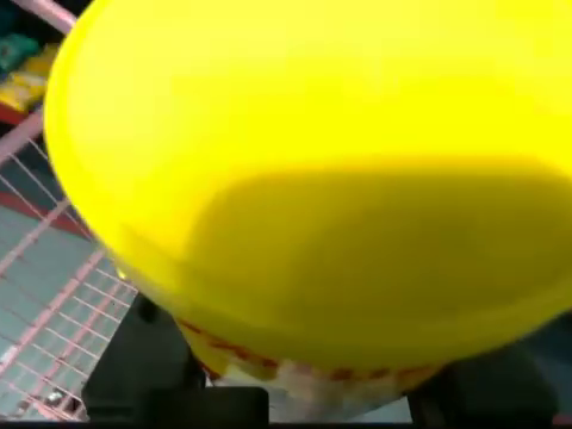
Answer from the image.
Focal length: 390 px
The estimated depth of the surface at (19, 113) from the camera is 74.4cm.
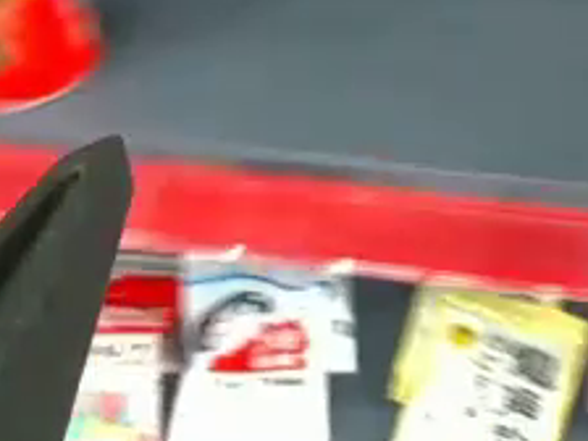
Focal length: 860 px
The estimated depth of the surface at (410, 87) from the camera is 37.1cm.
